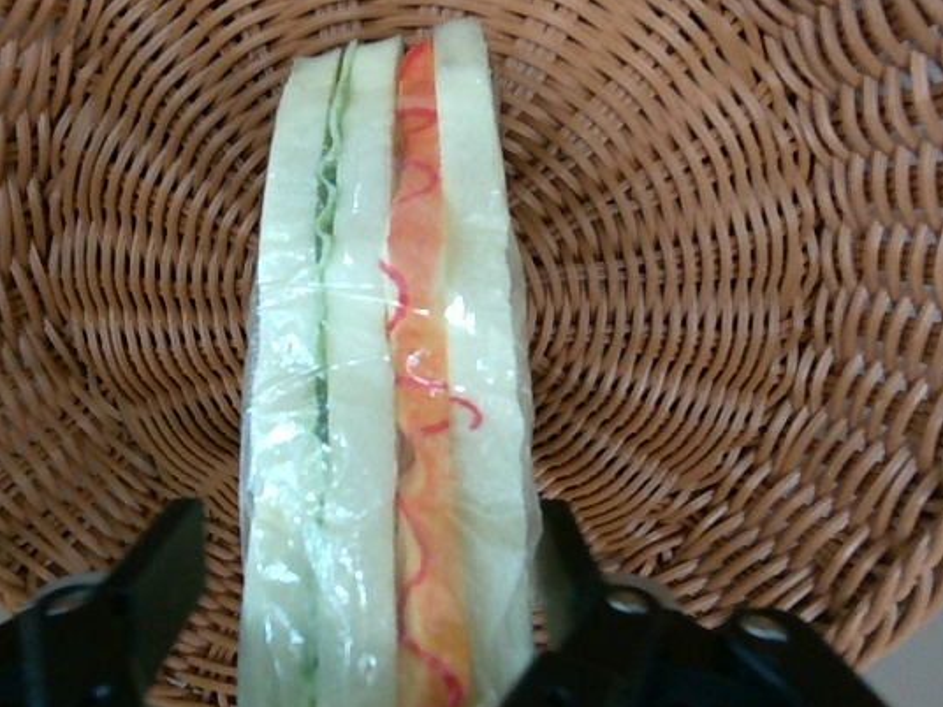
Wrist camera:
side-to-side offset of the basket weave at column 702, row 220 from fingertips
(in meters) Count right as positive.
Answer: 0.087
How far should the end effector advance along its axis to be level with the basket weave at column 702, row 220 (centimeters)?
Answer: 3.0
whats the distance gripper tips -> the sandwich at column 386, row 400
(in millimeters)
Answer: 57
